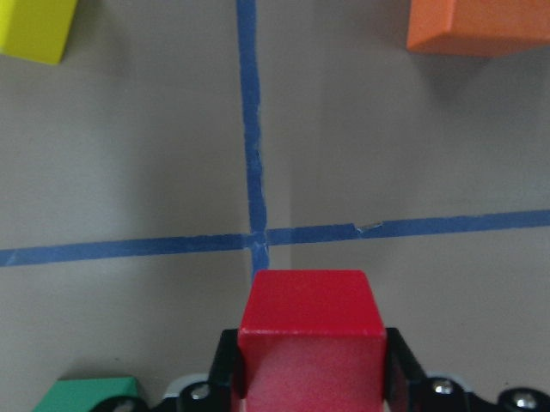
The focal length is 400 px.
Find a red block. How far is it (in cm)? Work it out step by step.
Position in the image: (312, 332)
Endpoints: (238, 341), (385, 341)
Apparent span = 385 - 238 = 147 px
Actual span ~ 4.9 cm
Depth = focal length * actual span / apparent span = 400 * 4.9 / 147 = 13.3 cm
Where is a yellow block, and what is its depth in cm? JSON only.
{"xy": [35, 26], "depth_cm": 17.2}
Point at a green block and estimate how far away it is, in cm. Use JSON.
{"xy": [79, 395], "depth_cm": 22.6}
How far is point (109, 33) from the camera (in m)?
0.201
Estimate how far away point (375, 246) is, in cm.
23.0
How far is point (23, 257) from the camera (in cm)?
22.5
